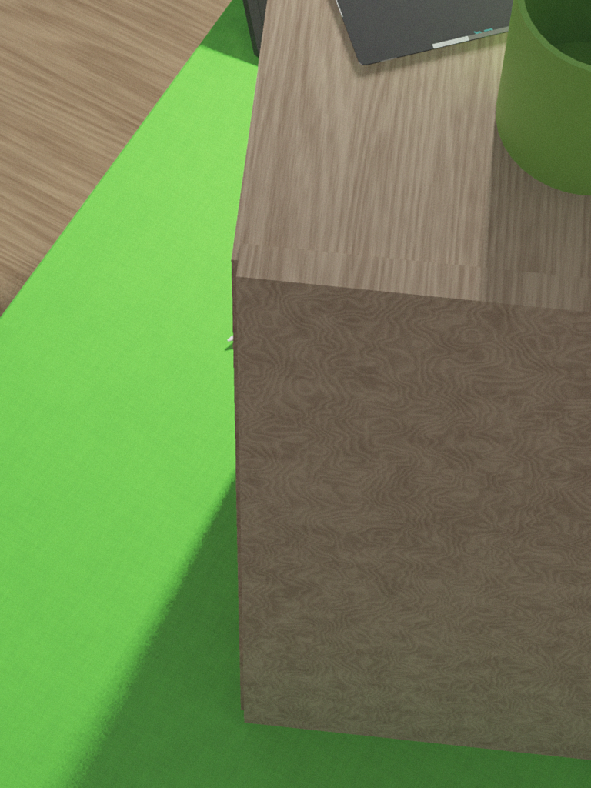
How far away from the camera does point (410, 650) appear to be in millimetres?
1440

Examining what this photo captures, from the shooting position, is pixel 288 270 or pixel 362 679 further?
pixel 362 679

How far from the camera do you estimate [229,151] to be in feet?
5.98

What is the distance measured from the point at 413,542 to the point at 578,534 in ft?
0.32

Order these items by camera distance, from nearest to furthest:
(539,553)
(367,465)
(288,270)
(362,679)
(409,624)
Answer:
(288,270)
(367,465)
(539,553)
(409,624)
(362,679)

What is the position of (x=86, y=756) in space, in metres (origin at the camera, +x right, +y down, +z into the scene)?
(-0.147, 0.256, 1.589)

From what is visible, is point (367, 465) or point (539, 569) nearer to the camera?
point (367, 465)

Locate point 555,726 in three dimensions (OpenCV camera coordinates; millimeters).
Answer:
(178, 227, 1538)

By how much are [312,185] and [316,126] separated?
0.110 feet

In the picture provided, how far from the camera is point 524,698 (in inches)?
58.89

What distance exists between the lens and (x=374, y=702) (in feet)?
5.04

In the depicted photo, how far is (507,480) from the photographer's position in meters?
1.20

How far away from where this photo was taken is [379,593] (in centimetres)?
136.1

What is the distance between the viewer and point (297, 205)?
1056 mm

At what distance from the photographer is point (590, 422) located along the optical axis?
3.708 feet

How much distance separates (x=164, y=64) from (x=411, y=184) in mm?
1638

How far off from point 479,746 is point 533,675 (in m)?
0.15

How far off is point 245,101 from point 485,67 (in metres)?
0.77

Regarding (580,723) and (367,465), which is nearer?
(367,465)

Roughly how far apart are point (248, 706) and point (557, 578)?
33.7 centimetres

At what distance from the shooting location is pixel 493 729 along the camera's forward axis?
5.114ft

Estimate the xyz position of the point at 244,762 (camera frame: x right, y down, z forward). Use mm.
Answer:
(-36, 260, 1589)

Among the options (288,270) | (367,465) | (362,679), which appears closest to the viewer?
(288,270)
